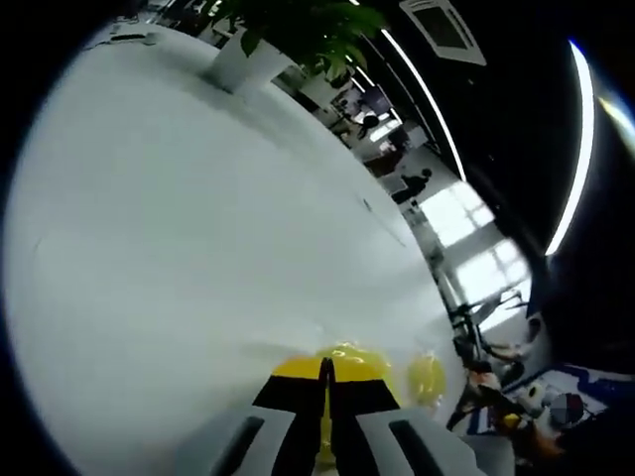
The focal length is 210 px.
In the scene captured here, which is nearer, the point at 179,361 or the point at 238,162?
the point at 179,361

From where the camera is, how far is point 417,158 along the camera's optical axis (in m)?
5.334

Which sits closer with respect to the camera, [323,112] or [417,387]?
[417,387]

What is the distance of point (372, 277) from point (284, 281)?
0.194m

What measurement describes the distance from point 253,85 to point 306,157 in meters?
0.195

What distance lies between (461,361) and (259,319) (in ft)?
3.330

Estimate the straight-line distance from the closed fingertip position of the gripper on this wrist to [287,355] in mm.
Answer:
35

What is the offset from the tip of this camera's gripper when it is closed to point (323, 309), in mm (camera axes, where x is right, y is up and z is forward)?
(-1, 0, 72)

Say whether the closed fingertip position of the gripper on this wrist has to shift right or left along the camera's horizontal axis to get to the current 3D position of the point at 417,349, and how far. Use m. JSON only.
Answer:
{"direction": "right", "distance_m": 0.171}

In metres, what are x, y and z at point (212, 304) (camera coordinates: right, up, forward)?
(-0.070, -0.029, 0.112)

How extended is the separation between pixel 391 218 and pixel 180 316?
2.607 ft

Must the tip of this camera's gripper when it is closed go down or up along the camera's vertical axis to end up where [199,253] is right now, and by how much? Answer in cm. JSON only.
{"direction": "up", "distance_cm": 5.3}

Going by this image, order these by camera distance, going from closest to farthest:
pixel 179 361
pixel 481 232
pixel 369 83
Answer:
pixel 179 361 < pixel 481 232 < pixel 369 83

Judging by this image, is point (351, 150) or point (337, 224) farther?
point (351, 150)

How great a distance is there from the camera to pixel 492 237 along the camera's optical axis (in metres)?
3.581

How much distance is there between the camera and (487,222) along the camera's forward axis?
374.0 cm

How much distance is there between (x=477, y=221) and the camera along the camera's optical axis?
390.1 cm

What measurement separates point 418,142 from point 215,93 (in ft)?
20.547

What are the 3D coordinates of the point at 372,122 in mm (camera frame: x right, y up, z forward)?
(579, 1759, 2291)

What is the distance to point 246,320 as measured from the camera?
0.414ft

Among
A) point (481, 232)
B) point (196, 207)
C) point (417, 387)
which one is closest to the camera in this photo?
point (196, 207)

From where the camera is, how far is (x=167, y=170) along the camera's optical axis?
0.119 metres

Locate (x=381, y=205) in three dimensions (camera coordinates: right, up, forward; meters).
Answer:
(0.202, 0.195, 0.764)

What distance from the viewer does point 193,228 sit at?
4.88 inches

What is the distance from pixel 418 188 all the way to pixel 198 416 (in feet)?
12.116

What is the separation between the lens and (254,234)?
0.172 metres

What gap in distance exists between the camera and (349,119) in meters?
2.599
